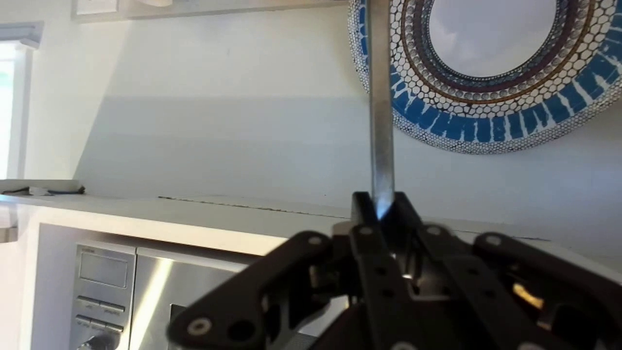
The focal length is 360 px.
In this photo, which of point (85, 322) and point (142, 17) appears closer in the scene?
point (85, 322)

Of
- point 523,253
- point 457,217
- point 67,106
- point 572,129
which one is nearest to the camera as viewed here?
point 523,253

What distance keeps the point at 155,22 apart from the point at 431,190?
2.348 feet

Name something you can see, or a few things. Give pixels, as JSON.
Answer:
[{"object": "handle", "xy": [381, 121]}]

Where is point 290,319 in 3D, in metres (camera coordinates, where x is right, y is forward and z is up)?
(-0.007, 0.111, -0.045)

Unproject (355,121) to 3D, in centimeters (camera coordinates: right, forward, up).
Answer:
(7.9, 67.6, 10.4)

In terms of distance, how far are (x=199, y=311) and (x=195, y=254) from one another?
11.19 inches

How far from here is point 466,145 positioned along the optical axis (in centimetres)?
60.7

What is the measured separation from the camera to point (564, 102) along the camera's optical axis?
1.764 ft

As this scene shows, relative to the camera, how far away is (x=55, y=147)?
92.3 centimetres

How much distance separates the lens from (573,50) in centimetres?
50.8

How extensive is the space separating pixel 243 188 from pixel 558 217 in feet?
1.879

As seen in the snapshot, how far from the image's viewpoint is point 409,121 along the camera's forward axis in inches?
24.64

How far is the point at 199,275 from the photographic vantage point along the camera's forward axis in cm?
35.0

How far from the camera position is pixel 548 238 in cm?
58.1

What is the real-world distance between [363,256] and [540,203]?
600 millimetres

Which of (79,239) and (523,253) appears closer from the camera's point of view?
(523,253)

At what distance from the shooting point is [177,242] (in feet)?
1.140
